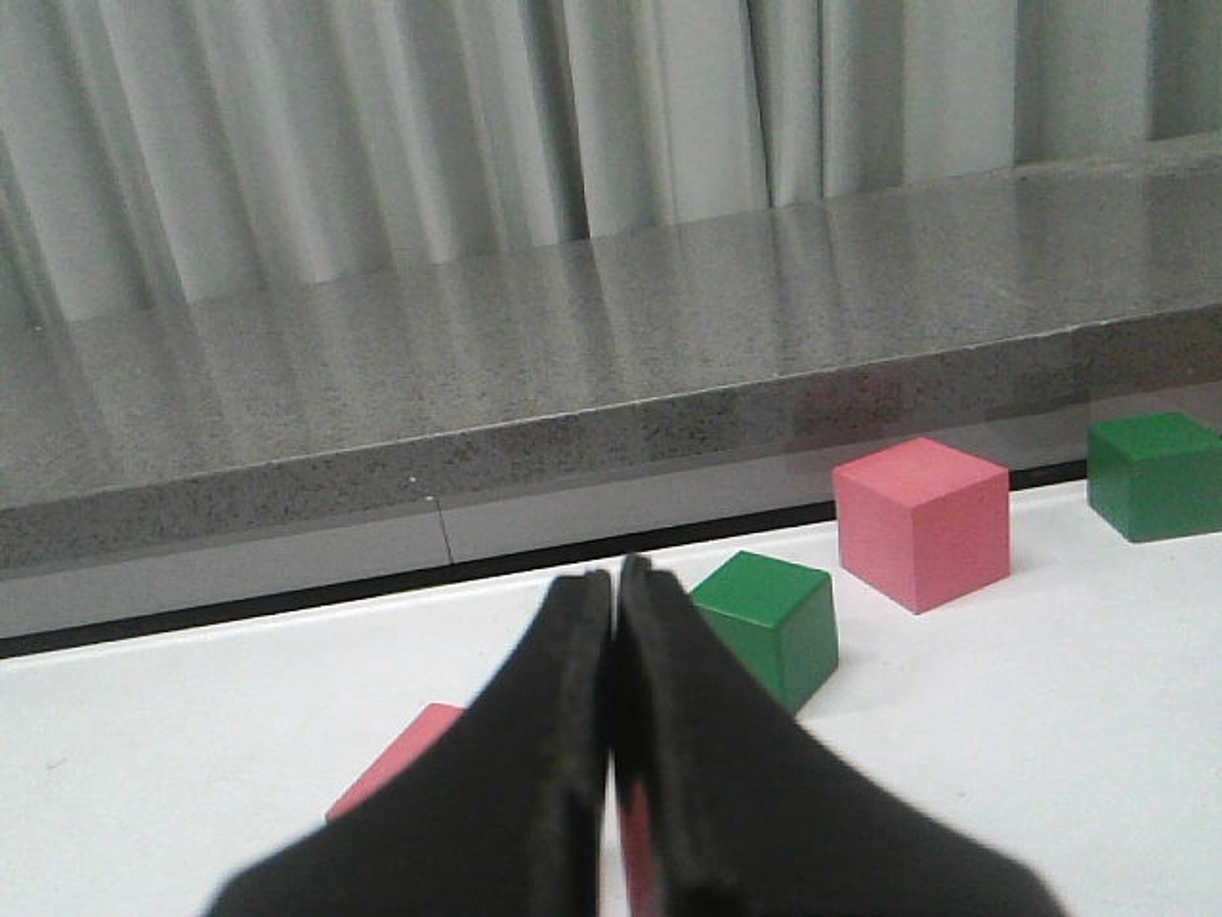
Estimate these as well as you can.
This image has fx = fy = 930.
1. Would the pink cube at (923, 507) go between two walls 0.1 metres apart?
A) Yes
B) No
A
